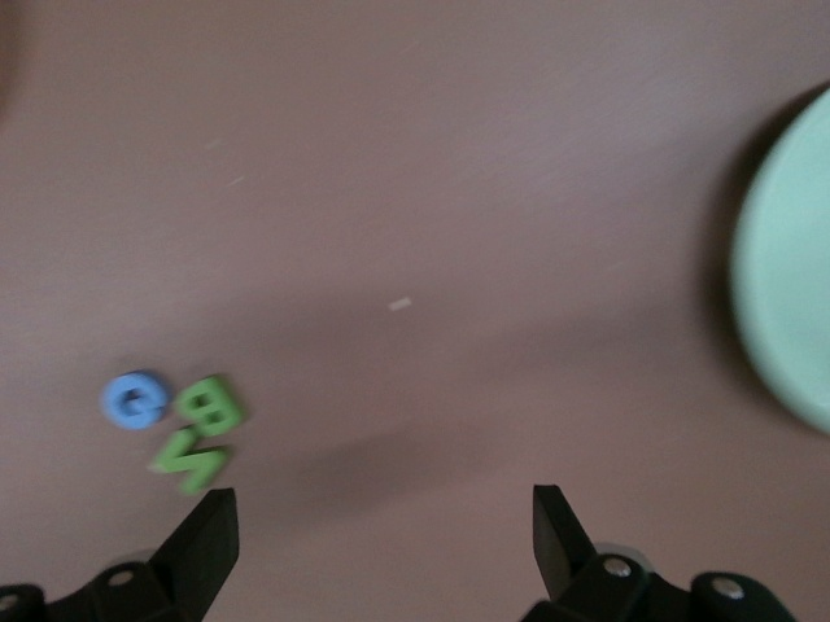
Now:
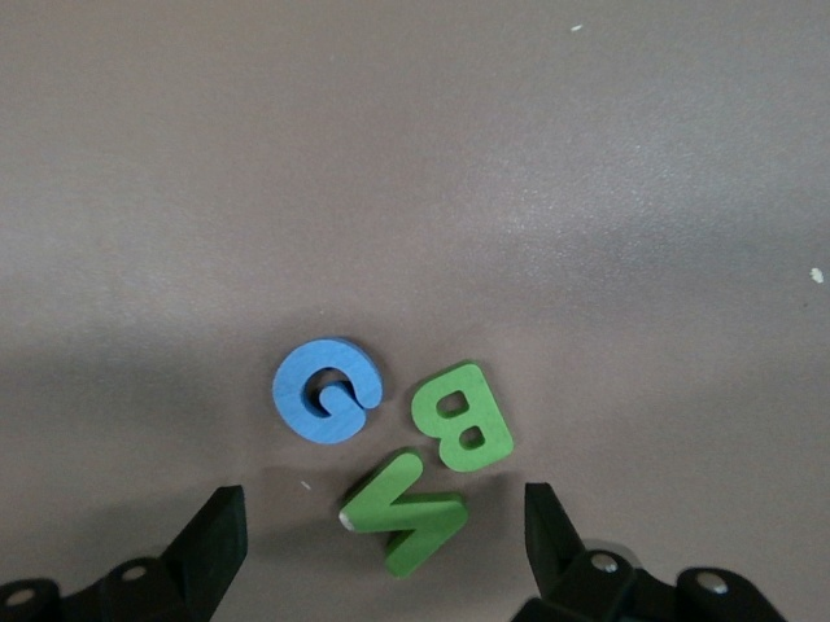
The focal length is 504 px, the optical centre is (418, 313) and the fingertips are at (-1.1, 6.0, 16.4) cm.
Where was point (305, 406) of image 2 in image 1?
[122, 411]
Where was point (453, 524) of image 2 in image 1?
[216, 462]
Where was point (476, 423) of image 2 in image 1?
[218, 408]
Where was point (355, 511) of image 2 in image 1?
[160, 462]
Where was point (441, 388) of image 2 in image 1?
[197, 392]
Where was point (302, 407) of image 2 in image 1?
[121, 412]
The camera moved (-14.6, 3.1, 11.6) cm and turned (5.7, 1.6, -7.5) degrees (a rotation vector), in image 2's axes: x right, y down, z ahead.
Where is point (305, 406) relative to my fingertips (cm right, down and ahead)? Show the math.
Same point in image 1: (122, 411)
Lens distortion: small
Corrected for the turn = (122, 411) rotated by (-5.7, -1.6, 7.5) degrees = (82, 424)
Parallax in x = 82 - 305 = -223 px
Pixels from centre = 82 - 418 = -336 px
Depth = (focal length * move right - pixels from centre * move ahead) / parallax = (504 * (-14.6) - (-336) * 11.6) / (-223) = (-7358.4 - (-3897.6)) / (-223) = -3460.8 / (-223) = 15.5 cm
Right of the camera = (x - centre x) * depth / focal length = (305 - 418) * 15.5 / 504 = -3.5 cm
Down from the camera = (y - centre y) * depth / focal length = (406 - 313) * 15.5 / 504 = 2.9 cm
Offset = (right, down, depth) - fingertips = (-3.5, 2.9, 15.5) - (-1.1, 6.0, 16.4) = (-2.4, -3.1, -0.9) cm
Between the fingers? no
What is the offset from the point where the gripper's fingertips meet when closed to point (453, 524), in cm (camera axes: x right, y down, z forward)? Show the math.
Same point in image 1: (216, 462)
Lens distortion: small
Corrected for the turn = (216, 462) rotated by (-5.7, -1.6, 7.5) degrees = (171, 490)
Parallax in x = 171 - 453 = -282 px
Pixels from centre = 171 - 418 = -247 px
Depth = (focal length * move right - pixels from centre * move ahead) / parallax = (504 * (-14.6) - (-247) * 11.6) / (-282) = (-7358.4 - (-2865.2)) / (-282) = -4493.2 / (-282) = 15.9 cm
Right of the camera = (x - centre x) * depth / focal length = (453 - 418) * 15.9 / 504 = 1.1 cm
Down from the camera = (y - centre y) * depth / focal length = (524 - 313) * 15.9 / 504 = 6.7 cm
Offset = (right, down, depth) - fingertips = (1.1, 6.7, 15.9) - (-1.1, 6.0, 16.4) = (2.2, 0.7, -0.5) cm
Between the fingers? maybe
